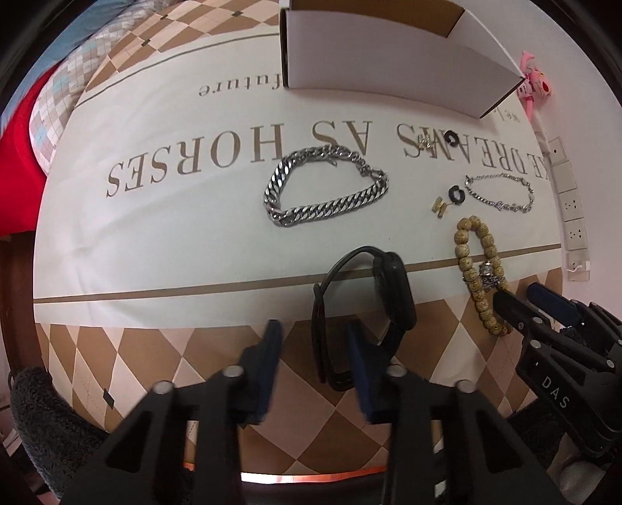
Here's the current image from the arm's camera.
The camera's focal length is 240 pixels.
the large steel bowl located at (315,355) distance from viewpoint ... not visible
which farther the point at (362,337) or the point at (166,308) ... the point at (166,308)
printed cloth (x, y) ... (156,218)
